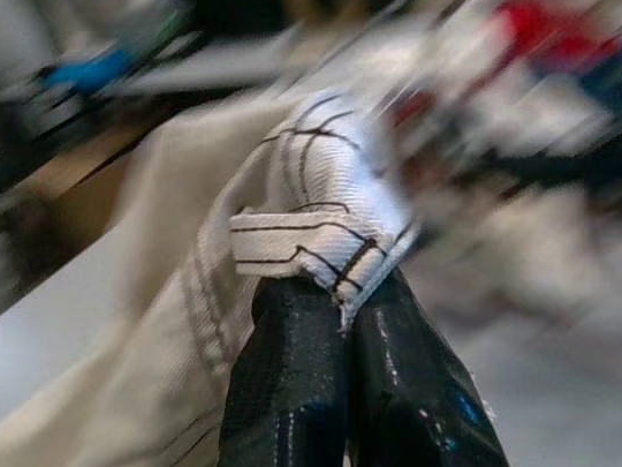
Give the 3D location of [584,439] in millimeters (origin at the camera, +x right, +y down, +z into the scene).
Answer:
(165, 124, 288)

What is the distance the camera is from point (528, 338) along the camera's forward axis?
0.35 meters

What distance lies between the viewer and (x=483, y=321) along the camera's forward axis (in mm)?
374

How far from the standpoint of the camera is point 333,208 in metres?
0.08

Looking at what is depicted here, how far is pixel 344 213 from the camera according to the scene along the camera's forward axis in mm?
76

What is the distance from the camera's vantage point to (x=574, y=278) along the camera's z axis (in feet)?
1.19

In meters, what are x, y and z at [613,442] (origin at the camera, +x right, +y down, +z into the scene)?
(0.179, 0.124, 0.284)

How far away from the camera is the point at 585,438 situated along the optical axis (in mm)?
289

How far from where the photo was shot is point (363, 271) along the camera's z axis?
71 millimetres

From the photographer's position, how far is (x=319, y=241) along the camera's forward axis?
7.3 centimetres

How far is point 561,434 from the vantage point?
0.29 meters
